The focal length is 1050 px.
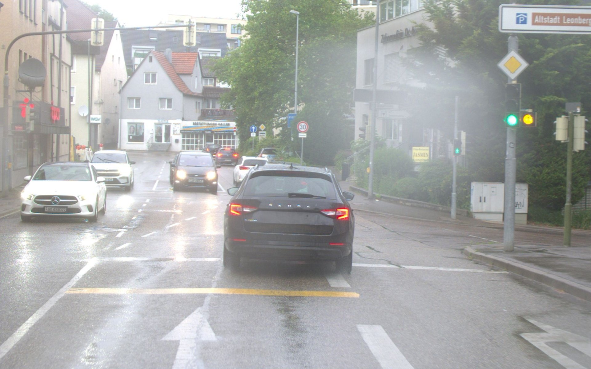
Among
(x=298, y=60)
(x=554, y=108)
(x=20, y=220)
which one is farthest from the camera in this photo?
(x=298, y=60)

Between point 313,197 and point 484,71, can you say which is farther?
point 484,71

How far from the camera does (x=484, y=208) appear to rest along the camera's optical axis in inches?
1511

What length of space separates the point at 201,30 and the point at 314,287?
86.1ft

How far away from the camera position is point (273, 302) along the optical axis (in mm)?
11250

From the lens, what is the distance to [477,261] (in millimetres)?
18586

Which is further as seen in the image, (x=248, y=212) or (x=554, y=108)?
(x=554, y=108)

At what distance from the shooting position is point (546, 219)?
39.5 m

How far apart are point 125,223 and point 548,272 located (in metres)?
11.9

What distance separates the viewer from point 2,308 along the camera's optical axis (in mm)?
10752

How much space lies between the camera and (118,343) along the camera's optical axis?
8631 mm

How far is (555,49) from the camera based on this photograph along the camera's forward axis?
3688 centimetres

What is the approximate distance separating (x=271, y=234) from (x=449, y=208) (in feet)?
86.0

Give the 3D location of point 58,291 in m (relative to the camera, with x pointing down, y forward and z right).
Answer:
(1.26, 12.09, -2.70)

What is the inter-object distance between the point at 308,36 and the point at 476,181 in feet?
113

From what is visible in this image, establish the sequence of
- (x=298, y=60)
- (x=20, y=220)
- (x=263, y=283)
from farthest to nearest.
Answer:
1. (x=298, y=60)
2. (x=20, y=220)
3. (x=263, y=283)

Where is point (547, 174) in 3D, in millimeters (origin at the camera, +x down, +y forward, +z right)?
(-224, 38382, 9231)

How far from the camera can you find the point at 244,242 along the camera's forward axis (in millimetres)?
13290

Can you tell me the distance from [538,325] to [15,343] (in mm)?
5105

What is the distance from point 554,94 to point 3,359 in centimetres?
3225

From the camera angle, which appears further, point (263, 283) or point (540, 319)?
point (263, 283)

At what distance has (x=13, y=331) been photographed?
30.7ft

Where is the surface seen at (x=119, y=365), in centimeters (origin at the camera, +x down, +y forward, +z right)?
(137, 788, -130)
